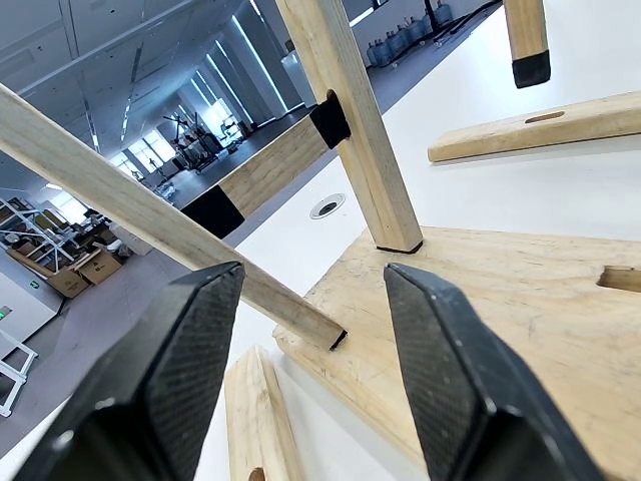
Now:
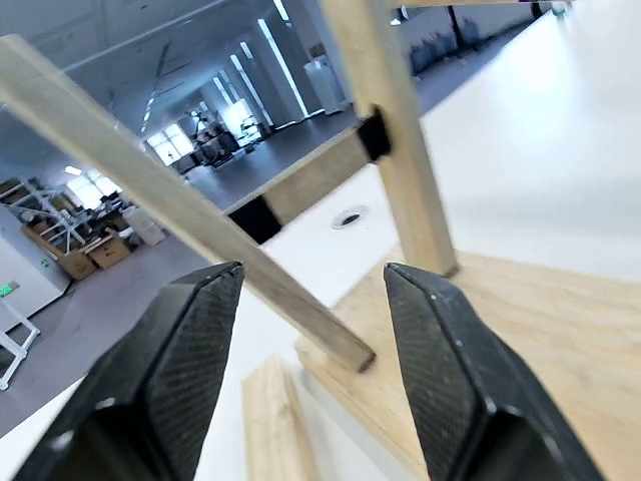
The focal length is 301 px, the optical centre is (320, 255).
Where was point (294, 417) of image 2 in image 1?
[273, 401]
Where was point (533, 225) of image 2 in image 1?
[496, 196]
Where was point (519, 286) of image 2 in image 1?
[477, 253]
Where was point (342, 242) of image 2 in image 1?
[319, 230]
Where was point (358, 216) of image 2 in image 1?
[335, 205]
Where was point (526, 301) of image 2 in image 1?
[483, 266]
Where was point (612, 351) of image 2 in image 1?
[559, 304]
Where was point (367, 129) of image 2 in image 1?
[321, 115]
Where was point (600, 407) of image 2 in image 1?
[547, 356]
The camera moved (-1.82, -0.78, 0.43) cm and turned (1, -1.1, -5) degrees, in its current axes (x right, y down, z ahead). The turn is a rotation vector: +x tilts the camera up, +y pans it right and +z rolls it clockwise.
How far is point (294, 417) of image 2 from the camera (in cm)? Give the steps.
Match in image 1: (273, 401)
Lens distortion: small
Corrected for the turn = (273, 401) rotated by (-1, 1.1, 5) degrees = (266, 403)
Shift in x = 266 - 294 = -28 px
Pixels from centre = 266 - 320 = -54 px
Depth = (focal length * move right - pixels from centre * move ahead) / shift = (301 * (-1.82) - (-54) * 0.43) / (-28) = (-547.82 - (-23.22)) / (-28) = -524.6 / (-28) = 18.7 cm
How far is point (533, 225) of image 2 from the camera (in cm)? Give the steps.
Match in image 1: (496, 196)
Lens distortion: small
Corrected for the turn = (496, 196) rotated by (-1, 1.1, 5) degrees = (508, 217)
Shift in x = 508 - 533 = -25 px
Pixels from centre = 508 - 320 = 188 px
Depth = (focal length * move right - pixels from centre * move ahead) / shift = (301 * (-1.82) - 188 * 0.43) / (-25) = (-547.82 - 80.84) / (-25) = -628.66 / (-25) = 25.1 cm
